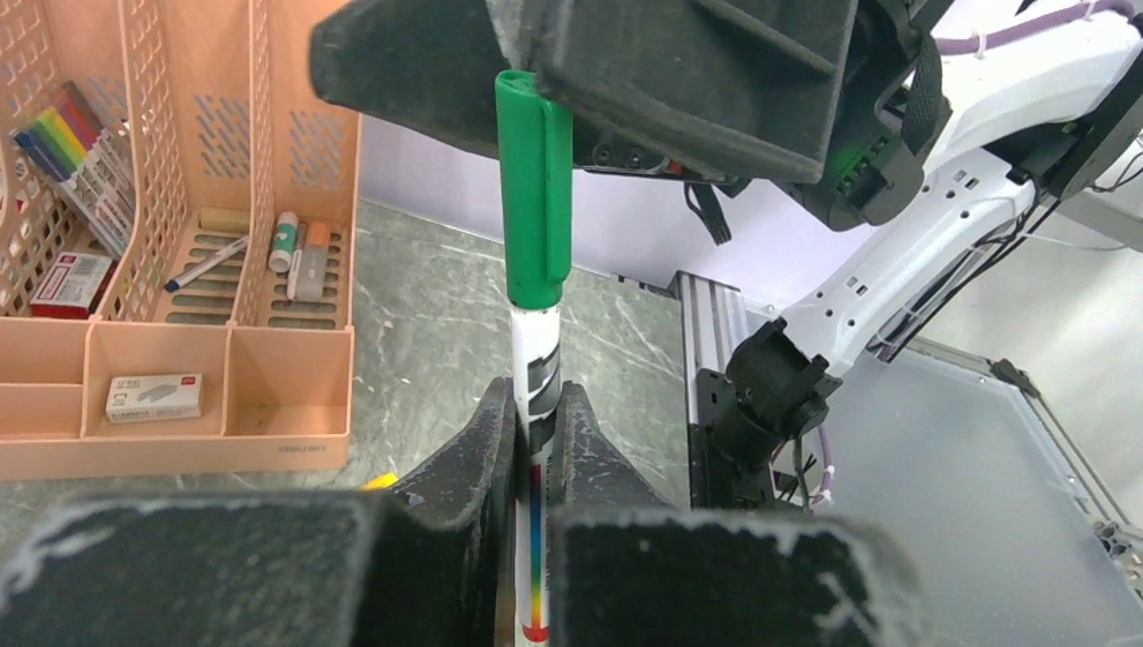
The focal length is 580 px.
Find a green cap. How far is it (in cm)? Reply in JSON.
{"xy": [534, 120], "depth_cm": 9.4}
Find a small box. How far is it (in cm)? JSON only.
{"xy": [148, 396], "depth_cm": 40.2}
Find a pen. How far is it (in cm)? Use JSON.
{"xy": [177, 283], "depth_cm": 52.2}
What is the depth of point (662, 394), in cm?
62.3
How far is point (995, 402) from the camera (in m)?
0.815
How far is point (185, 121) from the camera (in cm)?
54.1
